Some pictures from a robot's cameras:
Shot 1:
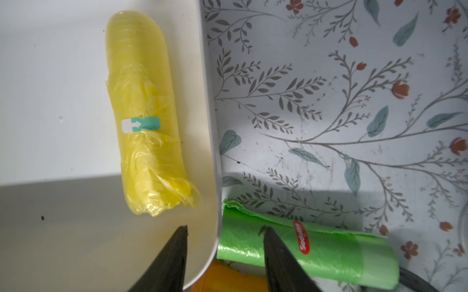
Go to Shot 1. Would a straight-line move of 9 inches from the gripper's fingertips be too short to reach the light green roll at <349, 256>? no
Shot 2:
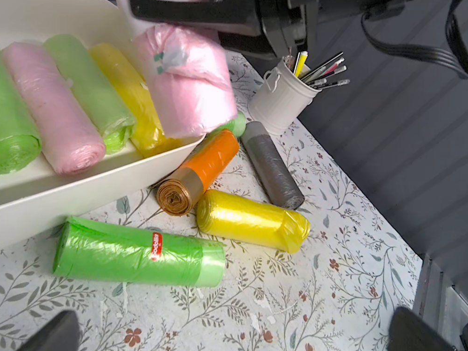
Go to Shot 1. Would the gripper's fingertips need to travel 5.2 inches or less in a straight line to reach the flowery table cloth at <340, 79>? no
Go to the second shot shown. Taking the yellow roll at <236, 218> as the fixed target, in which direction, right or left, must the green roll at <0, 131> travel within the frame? right
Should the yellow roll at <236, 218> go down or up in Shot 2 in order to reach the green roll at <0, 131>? up
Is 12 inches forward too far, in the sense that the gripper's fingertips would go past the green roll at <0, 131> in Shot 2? yes
